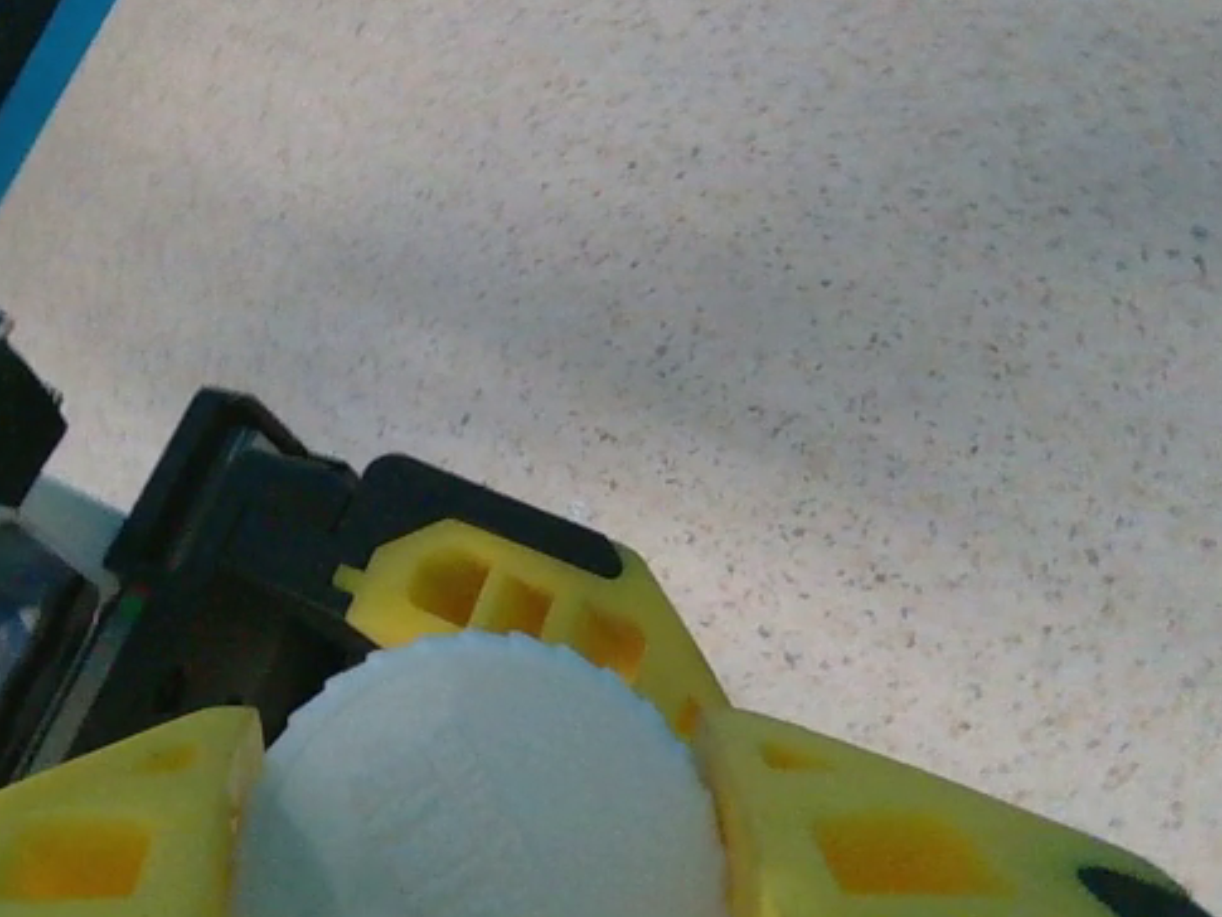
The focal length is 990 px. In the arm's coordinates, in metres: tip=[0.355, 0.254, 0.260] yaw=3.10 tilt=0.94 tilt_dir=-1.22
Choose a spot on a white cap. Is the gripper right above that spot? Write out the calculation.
White cap: at (477, 817)
Spot straight below the gripper: (482, 767)
Gap right in the image ≈ 0.009 m
Gap up in the image ≈ -0.004 m
Image right, in the arm's axes = (cos(yaw), sin(yaw)) = (cos(3.10), sin(3.10)) = (-0.999, 0.042)
Image up, in the arm's axes = (-sin(yaw), cos(yaw)) = (-0.042, -0.999)
Move = gap right × image right + gap up × image up = 0.009 × (-0.999, 0.042) + (-0.004) × (-0.042, -0.999) = (-0.009, 0.004) m
Goal = tip + move = (0.355, 0.254) + (-0.009, 0.004) = (0.346, 0.258) m
Length of the move = √((-0.009)² + 0.004²) = 0.010 m
Lined up (within 0.02 m)? 0.010 < 0.02, so yes
